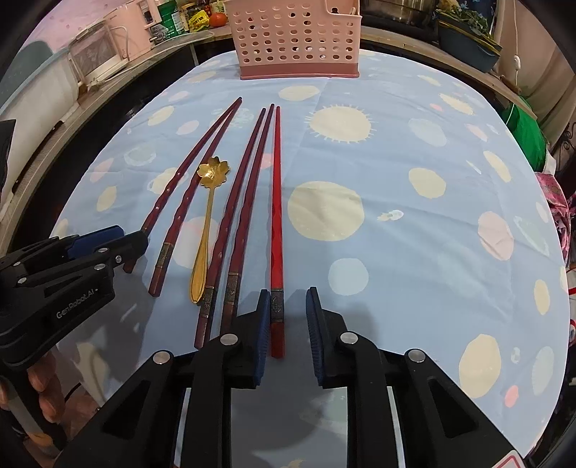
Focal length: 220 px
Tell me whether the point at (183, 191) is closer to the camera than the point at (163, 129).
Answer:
Yep.
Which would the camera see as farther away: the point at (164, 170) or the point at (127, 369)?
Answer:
The point at (164, 170).
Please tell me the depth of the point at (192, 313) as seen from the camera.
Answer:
128 millimeters.
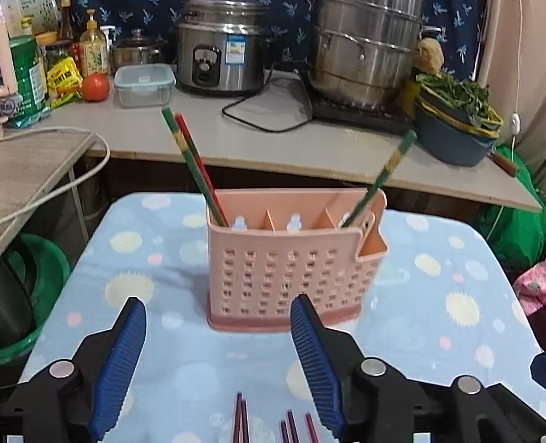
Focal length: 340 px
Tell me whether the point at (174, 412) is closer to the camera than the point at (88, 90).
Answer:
Yep.
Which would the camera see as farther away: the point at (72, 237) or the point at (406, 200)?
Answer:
The point at (406, 200).
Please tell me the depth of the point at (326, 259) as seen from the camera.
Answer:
318 millimeters.
